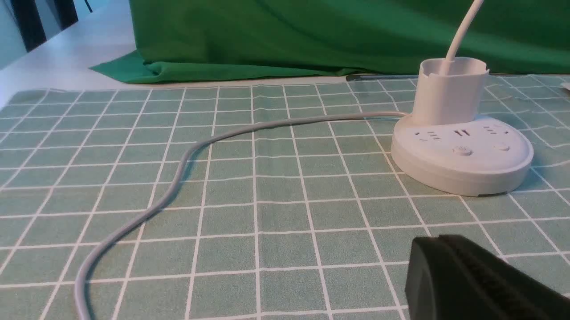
camera proximity pixel (x=203, y=49) vs the green cloth at (x=222, y=240): The green cloth at (x=222, y=240)
pixel (x=182, y=282) depth (from camera): 29.6 cm
pixel (x=22, y=70) depth value: 65.8 cm
